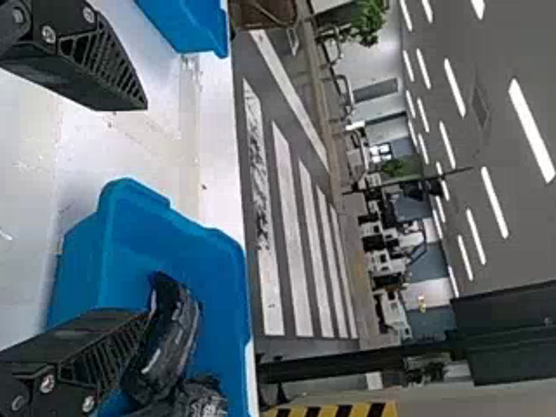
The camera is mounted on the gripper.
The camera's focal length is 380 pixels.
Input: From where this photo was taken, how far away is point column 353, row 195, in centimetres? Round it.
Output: It's roughly 725 cm from the lens.
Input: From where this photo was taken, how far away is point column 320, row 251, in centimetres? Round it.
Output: It's roughly 486 cm from the lens.
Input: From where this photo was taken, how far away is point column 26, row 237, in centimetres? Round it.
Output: It's roughly 29 cm from the lens.
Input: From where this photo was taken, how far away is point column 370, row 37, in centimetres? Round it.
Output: It's roughly 755 cm from the lens.
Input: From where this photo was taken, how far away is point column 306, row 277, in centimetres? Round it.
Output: It's roughly 398 cm from the lens.
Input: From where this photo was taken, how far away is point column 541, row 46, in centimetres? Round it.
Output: It's roughly 364 cm from the lens.
